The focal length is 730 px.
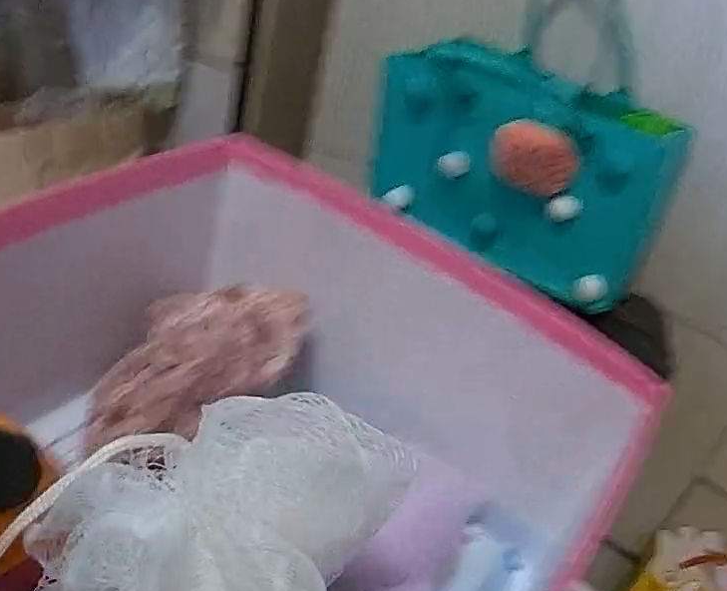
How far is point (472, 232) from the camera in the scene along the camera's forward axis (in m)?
0.798

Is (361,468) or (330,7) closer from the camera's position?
(361,468)

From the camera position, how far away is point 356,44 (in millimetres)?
967

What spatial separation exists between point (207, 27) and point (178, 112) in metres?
0.177

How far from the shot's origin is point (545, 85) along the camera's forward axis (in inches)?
27.14

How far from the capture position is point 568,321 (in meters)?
0.259

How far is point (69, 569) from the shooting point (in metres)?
0.115

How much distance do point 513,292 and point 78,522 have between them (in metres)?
0.183

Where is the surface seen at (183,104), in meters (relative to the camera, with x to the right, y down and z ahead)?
(-0.301, -0.346, 1.267)

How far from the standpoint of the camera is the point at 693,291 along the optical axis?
2.921ft

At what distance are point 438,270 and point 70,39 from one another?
1221 mm

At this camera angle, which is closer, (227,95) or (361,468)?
(361,468)

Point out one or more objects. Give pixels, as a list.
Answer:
- white mesh pouf (213, 517)

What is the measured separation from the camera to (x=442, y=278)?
0.280 m

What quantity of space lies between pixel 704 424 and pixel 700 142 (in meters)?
0.378

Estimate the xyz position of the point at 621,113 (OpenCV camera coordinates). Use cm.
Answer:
(29.8, -21.5, 79.9)

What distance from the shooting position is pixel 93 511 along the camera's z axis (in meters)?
0.124

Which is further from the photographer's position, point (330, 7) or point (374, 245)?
point (330, 7)
